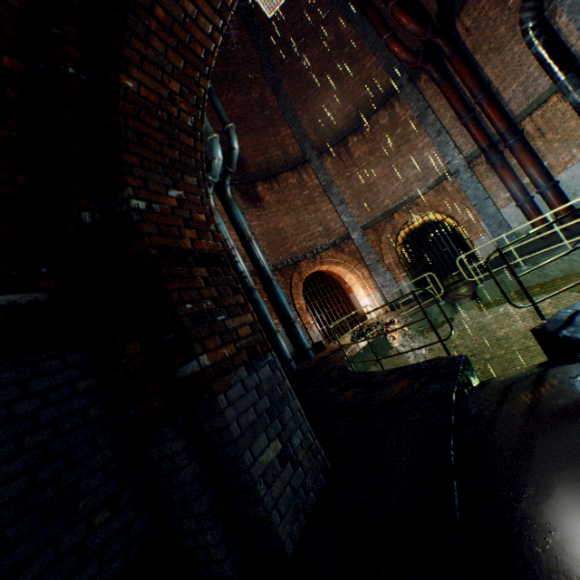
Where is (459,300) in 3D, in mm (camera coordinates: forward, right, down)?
(11844, 6903, 426)

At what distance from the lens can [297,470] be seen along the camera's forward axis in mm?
2094

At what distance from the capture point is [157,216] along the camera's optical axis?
2.11 meters

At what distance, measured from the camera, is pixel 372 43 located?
45.9ft

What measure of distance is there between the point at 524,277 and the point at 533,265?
19.6 inches

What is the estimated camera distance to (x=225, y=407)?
6.03 ft

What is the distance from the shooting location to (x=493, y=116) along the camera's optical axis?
1118cm

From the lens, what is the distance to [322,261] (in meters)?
15.3

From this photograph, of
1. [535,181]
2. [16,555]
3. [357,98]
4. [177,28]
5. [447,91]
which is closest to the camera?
[16,555]

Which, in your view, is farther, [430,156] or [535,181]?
[430,156]

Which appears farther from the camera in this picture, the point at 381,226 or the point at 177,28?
the point at 381,226

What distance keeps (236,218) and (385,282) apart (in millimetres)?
8109

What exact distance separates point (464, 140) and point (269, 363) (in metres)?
14.9

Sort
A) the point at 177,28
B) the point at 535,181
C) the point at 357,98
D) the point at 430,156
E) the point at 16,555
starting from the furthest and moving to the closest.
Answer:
the point at 357,98
the point at 430,156
the point at 535,181
the point at 177,28
the point at 16,555

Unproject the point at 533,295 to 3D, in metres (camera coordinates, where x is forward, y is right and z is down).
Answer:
(10.02, 8.40, 0.20)

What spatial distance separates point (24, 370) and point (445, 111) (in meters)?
16.5

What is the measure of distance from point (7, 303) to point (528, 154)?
1493 cm

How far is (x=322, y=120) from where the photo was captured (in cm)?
1616

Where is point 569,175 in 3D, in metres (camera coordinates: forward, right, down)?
(10.49, 10.12, -4.15)

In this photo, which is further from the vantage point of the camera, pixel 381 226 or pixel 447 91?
pixel 381 226

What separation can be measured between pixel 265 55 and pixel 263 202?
7.53m

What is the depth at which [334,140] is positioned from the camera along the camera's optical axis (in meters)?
16.0

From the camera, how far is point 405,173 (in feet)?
48.2
